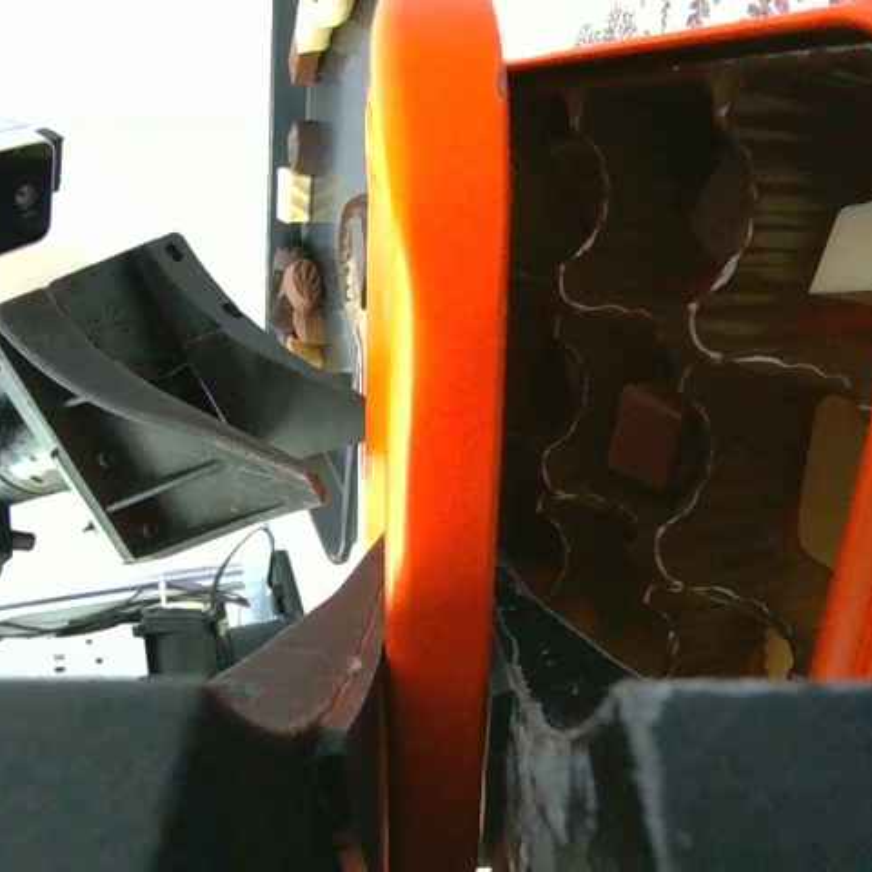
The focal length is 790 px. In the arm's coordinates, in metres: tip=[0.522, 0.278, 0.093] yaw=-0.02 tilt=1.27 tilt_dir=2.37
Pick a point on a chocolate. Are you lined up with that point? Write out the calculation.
Chocolate: at (651, 458)
Going straight down, the gripper lands at: (646, 515)
Offset right in the image: about -0.005 m
Offset up in the image: about 0.011 m
Image right, in the arm's axes = (cos(yaw), sin(yaw)) = (cos(-0.02), sin(-0.02)) = (1.000, -0.020)
Image up, in the arm's axes = (-sin(yaw), cos(yaw)) = (0.020, 1.000)
Move = offset right * image right + offset up * image up = -0.005 * (1.000, -0.020) + 0.011 * (0.020, 1.000) = (-0.005, 0.011) m
Target = tip + move = (0.522, 0.278) + (-0.005, 0.011) = (0.517, 0.289) m
Length of the move = sqrt((-0.005)^2 + 0.011^2) = 0.012 m
Lined up (within 0.02 m)? 0.012 < 0.02, so yes
